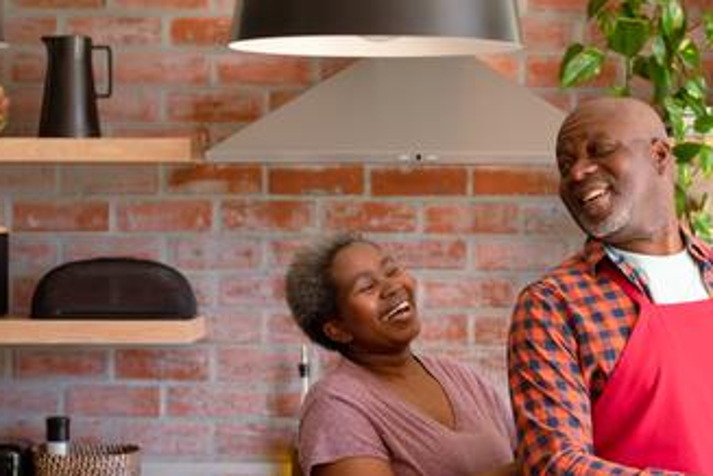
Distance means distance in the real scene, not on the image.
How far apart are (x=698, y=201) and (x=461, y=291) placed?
600 mm

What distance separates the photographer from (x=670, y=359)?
9.76ft

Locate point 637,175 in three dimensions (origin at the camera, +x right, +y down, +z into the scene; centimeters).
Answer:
(40, -9, 294)

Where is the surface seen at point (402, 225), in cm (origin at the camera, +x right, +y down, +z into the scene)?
(11, -3, 476)

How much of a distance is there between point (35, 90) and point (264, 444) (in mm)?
965

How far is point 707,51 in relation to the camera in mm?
4689

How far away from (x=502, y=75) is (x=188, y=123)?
74cm

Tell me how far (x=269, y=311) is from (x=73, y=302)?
46cm

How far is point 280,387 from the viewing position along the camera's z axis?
4780mm

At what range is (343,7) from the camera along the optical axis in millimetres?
2394

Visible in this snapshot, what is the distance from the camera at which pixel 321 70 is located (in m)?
4.75

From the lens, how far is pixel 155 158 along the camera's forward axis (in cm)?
450

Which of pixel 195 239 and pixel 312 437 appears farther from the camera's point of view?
pixel 195 239

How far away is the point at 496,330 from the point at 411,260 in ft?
0.83

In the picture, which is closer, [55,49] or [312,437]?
[312,437]

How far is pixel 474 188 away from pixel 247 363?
659 millimetres

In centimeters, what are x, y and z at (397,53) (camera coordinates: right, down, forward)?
(6, -24, 277)

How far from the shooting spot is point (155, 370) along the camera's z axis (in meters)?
4.81

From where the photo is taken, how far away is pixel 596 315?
298 centimetres

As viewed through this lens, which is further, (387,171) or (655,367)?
(387,171)

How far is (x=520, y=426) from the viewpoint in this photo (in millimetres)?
2900
